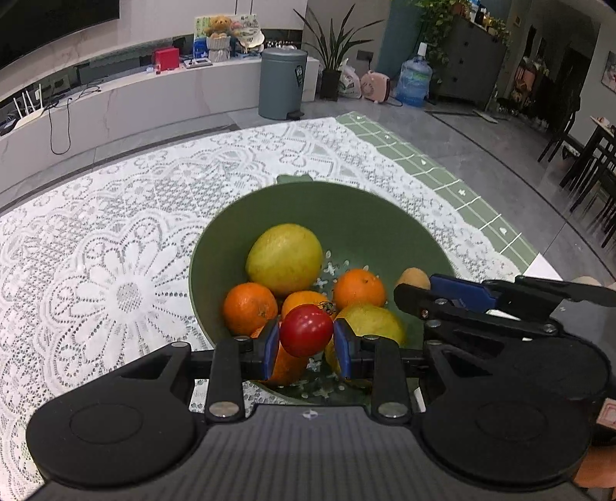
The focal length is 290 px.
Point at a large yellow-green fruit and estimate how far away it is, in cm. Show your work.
Location: (283, 259)
Edge pixels: (255, 241), (318, 277)
Size in pixels = sqrt((318 - 255)^2 + (277 - 241)^2) = 73 px
True size ≈ 6.2 cm
Distance = focal length * true size / size in pixels = 290 * 6.2 / 73 = 24.6 cm
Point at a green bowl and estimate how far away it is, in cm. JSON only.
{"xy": [346, 208], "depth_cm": 27.1}
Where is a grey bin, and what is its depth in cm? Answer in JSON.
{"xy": [283, 83], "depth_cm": 132.8}
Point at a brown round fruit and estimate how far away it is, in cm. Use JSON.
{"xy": [413, 278], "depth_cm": 18.5}
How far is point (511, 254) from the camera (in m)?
0.359
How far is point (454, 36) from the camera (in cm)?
174.8
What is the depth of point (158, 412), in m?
0.053
